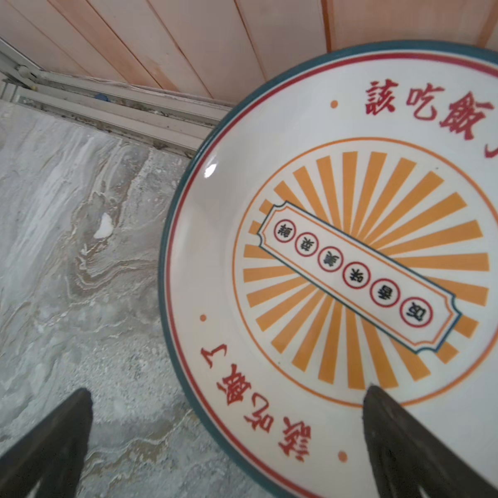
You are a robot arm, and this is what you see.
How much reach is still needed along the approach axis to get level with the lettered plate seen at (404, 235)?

Still 2.2 inches.

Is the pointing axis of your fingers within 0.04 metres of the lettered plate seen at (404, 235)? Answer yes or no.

no

